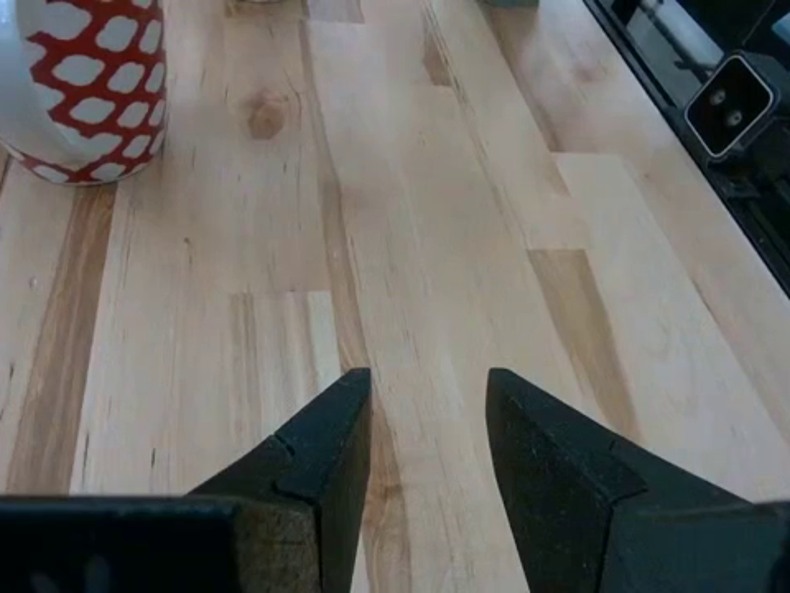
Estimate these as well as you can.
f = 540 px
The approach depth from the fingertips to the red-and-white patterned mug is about 9 cm.
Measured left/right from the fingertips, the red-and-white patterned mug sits 12 cm left.
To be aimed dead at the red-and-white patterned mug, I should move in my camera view up.
